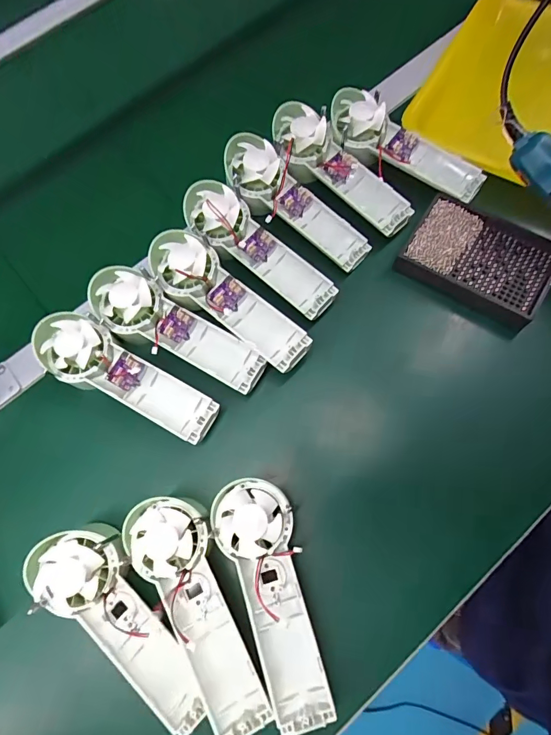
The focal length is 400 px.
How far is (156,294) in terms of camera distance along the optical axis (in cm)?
38.4

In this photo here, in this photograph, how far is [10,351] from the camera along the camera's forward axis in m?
0.428

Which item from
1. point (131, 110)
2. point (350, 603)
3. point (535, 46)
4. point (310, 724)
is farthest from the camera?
point (131, 110)

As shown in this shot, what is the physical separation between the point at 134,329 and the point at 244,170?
0.638 ft

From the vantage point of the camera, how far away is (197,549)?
0.315 metres

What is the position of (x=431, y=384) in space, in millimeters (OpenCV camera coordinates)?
(177, 19, 451)

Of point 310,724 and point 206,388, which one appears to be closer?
point 310,724

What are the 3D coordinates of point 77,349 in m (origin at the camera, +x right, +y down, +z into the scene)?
(-0.177, -0.016, 0.354)

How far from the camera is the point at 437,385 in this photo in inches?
17.75

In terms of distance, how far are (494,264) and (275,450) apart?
291 millimetres

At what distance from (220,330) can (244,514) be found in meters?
0.163

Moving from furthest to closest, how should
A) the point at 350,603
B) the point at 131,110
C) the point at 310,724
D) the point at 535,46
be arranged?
1. the point at 131,110
2. the point at 535,46
3. the point at 350,603
4. the point at 310,724

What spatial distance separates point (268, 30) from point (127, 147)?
37.3cm

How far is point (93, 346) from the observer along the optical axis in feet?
1.182

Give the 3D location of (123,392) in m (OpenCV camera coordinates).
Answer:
(-0.137, 0.022, 0.358)

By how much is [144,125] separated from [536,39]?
20.96 inches

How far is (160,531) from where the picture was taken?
305mm

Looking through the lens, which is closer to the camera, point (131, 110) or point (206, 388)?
point (206, 388)

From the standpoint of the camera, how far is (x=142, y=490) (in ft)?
1.714

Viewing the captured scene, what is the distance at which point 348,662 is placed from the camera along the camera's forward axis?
0.992ft

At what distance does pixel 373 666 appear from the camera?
12.09 inches

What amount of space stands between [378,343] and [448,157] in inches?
7.84
